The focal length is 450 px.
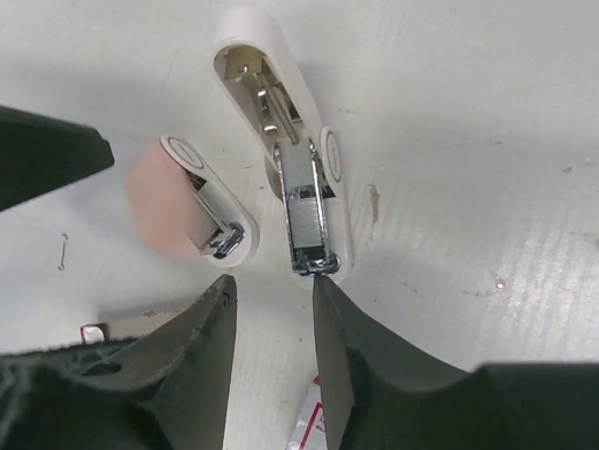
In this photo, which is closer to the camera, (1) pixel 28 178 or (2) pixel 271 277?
(1) pixel 28 178

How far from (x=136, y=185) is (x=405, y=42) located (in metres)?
0.12

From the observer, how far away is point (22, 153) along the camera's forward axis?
0.15 m

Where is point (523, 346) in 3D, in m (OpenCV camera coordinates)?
(0.084, 0.046, 0.169)

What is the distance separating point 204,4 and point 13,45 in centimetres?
13.1

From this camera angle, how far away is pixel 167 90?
0.22 metres

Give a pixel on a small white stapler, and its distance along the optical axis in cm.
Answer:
(279,139), 17.5 cm

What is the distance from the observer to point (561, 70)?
16.8cm

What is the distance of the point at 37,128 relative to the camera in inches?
5.78

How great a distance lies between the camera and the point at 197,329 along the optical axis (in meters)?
0.09

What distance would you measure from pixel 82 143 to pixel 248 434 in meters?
0.14

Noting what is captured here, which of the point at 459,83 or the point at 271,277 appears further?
the point at 271,277

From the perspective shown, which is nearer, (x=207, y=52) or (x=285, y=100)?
(x=285, y=100)

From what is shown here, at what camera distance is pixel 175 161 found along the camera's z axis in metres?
0.18

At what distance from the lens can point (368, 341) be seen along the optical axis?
9.1 centimetres

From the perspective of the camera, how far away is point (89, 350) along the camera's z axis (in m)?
0.10

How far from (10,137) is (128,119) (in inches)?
3.53

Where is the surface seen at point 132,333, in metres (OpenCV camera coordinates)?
(-0.085, 0.055, 0.224)
